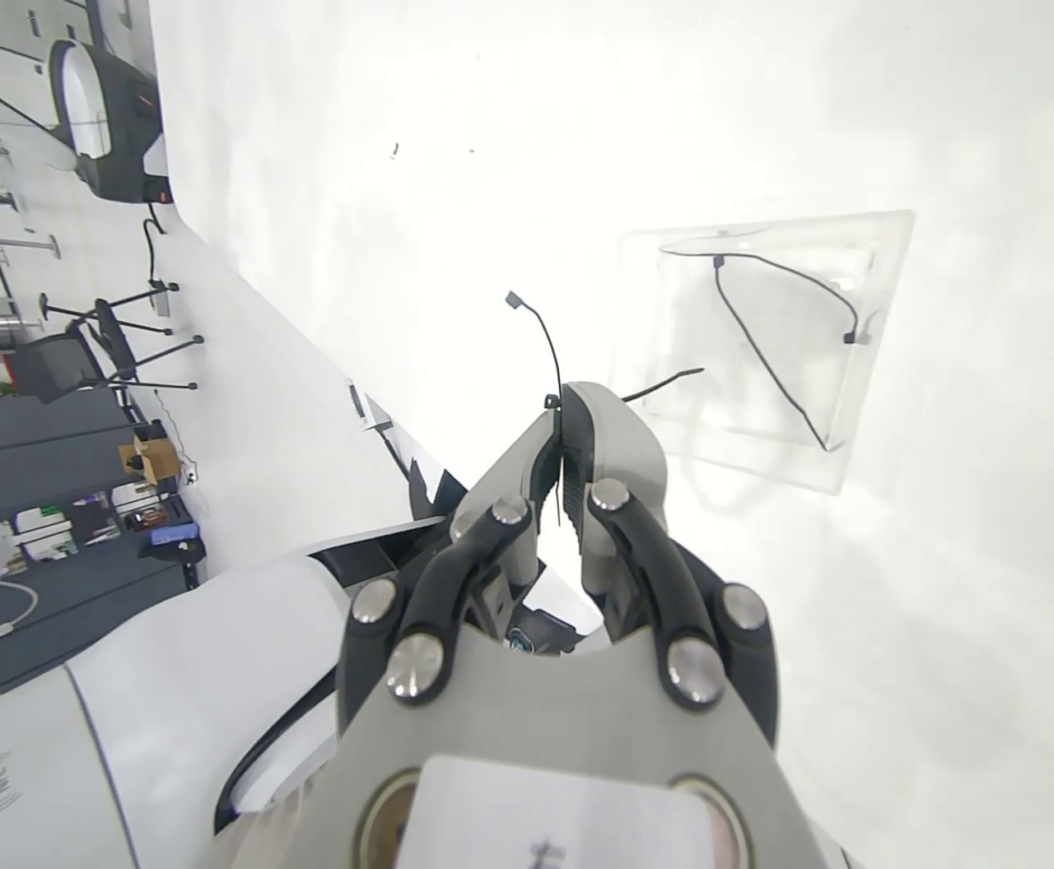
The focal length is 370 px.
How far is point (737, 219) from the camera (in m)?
0.16
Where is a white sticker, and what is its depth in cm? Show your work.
Pixel: (478, 813)
Edges: (411, 812), (706, 812)
Apparent span = 706 - 411 = 295 px
True span ≈ 3.4 cm
Depth = focal length · true span / apparent span = 370 · 3.4 / 295 = 4.3 cm
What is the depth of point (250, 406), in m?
2.39
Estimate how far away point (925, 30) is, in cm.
12.0
